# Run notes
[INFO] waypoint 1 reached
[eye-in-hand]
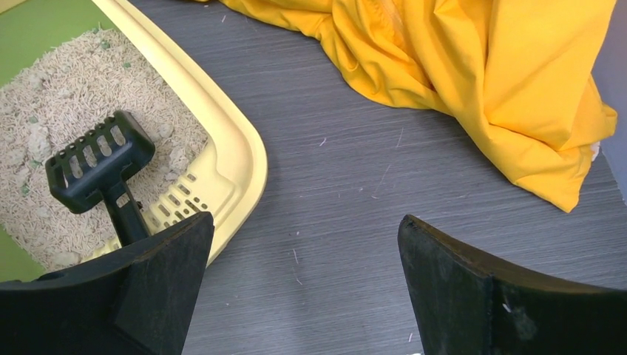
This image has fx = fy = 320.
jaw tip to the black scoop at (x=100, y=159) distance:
242 millimeters
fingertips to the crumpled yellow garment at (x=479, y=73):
249 millimeters
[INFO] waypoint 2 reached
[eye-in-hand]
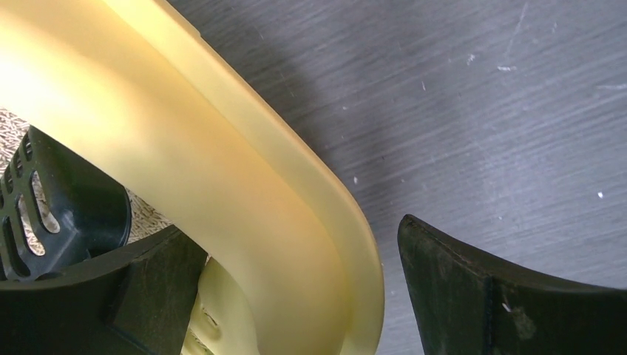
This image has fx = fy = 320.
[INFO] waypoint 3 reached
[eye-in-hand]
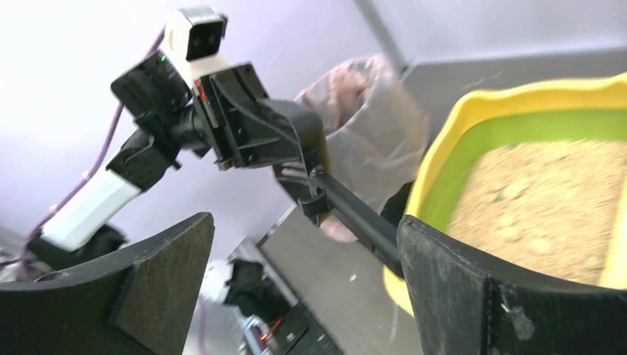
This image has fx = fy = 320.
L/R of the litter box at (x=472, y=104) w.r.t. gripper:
right
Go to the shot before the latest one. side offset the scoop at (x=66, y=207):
left 99 millimeters
